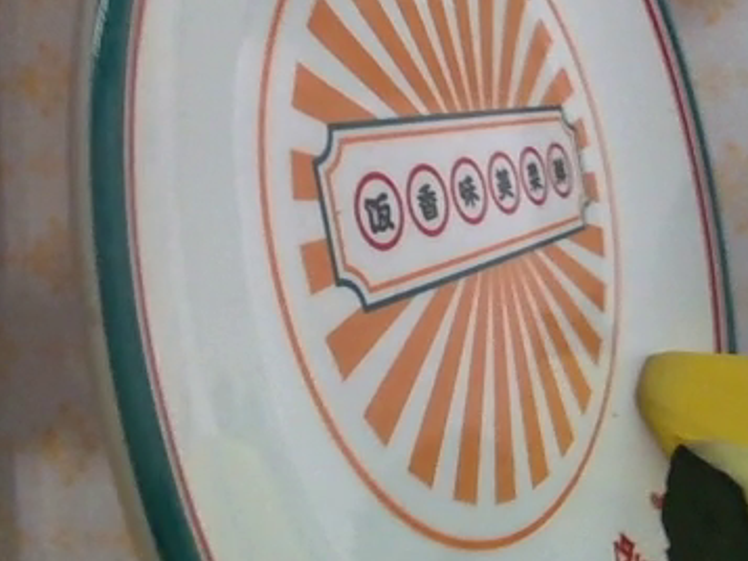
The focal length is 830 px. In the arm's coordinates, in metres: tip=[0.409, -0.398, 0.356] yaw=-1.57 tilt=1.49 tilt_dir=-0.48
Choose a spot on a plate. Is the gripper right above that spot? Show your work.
Plate: at (397, 210)
Where the gripper would land: (299, 487)
Offset right in the image ≈ 0.009 m
Offset up in the image ≈ 0.042 m
Image right, in the arm's axes = (cos(yaw), sin(yaw)) = (cos(-1.57), sin(-1.57)) = (0.001, -1.000)
Image up, in the arm's axes = (-sin(yaw), cos(yaw)) = (1.000, 0.001)
Move = offset right × image right + offset up × image up = 0.009 × (0.001, -1.000) + 0.042 × (1.000, 0.001) = (0.042, -0.009) m
Target = tip + move = (0.409, -0.398) + (0.042, -0.009) = (0.451, -0.407) m
Distance to move = √(0.042² + (-0.009)²) = 0.043 m
Lined up (within 0.02 m)? 0.043 ≥ 0.02, so no
